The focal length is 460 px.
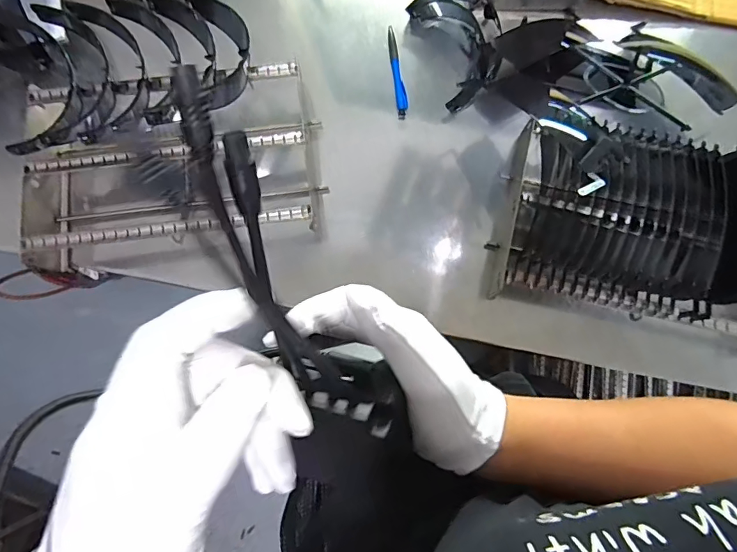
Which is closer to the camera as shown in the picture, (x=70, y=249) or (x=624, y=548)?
(x=624, y=548)

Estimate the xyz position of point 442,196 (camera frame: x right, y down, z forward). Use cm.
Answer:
(19.3, -21.1, 117.9)

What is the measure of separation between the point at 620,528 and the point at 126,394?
20.6 cm

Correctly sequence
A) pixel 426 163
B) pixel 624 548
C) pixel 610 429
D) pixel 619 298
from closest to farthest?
pixel 624 548 < pixel 610 429 < pixel 619 298 < pixel 426 163

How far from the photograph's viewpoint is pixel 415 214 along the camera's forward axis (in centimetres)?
118.5

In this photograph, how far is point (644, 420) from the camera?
27.5 centimetres

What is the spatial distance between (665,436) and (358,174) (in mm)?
983

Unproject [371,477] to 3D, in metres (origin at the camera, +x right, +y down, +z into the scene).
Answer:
(0.003, 0.121, 0.293)

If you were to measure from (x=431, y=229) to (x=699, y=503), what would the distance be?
1.029 meters

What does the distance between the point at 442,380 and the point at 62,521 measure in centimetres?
16.6

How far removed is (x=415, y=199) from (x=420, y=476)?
3.081 ft

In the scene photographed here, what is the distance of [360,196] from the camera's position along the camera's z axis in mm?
1178

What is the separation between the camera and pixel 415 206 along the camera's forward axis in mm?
1179

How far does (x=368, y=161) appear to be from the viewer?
1144 millimetres

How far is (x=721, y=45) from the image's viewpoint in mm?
596

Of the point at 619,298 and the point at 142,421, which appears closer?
the point at 142,421

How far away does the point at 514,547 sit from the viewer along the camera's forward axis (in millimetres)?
190

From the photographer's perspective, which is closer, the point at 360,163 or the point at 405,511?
the point at 405,511

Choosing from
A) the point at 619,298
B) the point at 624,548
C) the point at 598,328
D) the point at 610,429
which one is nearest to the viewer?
the point at 624,548

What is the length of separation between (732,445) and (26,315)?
1.614 m

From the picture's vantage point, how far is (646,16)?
1.892 ft

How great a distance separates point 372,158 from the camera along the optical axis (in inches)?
44.88

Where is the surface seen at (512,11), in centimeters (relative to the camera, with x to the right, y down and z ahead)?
(19.4, -35.5, 58.5)
